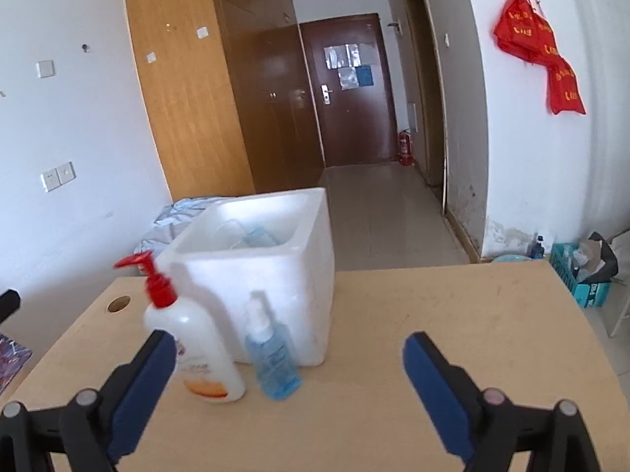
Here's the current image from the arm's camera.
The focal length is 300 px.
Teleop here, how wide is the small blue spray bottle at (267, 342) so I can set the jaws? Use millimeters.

41mm

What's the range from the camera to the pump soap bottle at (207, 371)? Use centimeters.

28.7cm

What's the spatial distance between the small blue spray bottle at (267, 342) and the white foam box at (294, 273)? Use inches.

2.9in

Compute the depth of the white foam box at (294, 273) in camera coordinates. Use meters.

0.278m

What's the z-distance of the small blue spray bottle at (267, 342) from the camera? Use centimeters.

28.4cm

